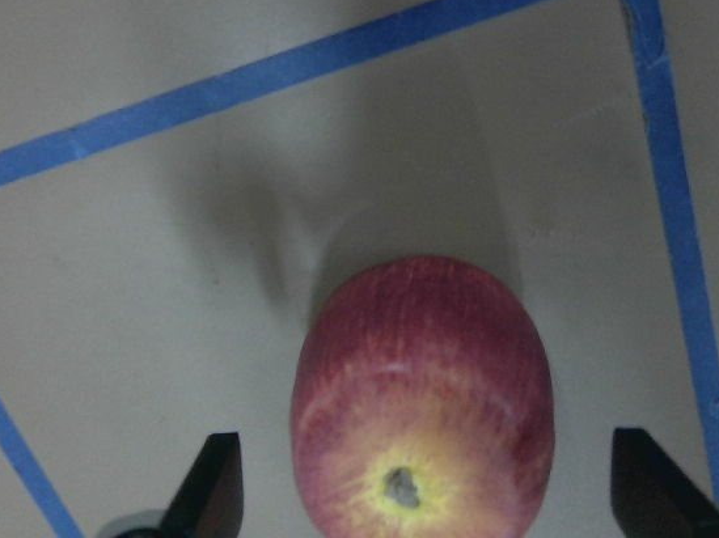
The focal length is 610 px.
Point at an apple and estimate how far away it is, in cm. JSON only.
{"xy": [422, 401], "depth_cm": 13.7}
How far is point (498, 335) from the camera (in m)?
0.15
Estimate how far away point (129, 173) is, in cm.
17.4
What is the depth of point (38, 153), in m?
0.17
